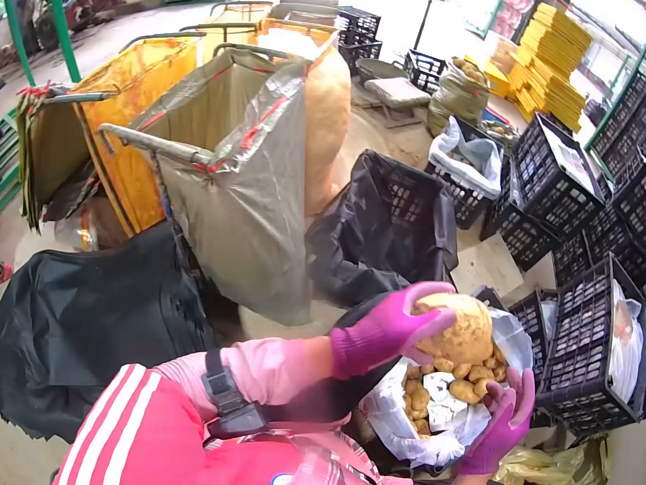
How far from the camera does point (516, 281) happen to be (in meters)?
1.142

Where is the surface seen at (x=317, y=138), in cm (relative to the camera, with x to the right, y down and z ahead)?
(-1.0, -25.4, 70.4)

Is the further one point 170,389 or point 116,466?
point 170,389

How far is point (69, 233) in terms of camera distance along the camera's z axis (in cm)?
72.8

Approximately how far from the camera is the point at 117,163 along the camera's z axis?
525mm

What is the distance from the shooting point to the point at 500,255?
1.197m

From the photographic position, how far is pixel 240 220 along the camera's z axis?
1.450ft

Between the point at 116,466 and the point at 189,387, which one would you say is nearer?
the point at 116,466

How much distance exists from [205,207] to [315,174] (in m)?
0.464

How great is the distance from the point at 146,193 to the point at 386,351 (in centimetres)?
64.0

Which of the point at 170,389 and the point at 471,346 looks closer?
the point at 170,389

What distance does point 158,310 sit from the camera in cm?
53.7

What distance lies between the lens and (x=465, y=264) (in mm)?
1192

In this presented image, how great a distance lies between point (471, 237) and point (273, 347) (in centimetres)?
123.8

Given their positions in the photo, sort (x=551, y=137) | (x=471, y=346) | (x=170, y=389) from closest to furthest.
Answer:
(x=170, y=389) < (x=471, y=346) < (x=551, y=137)

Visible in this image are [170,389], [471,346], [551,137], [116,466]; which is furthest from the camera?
[551,137]

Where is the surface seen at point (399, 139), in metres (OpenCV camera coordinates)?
(0.461, -0.610, 1.661)

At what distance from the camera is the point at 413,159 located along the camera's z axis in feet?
5.003

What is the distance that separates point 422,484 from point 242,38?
1.453 m

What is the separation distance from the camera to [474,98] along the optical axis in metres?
1.341

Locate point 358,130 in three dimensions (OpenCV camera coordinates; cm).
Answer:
(20.2, -61.2, 155.3)

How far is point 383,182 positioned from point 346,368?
2.971ft

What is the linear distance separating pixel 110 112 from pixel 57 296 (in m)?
0.533
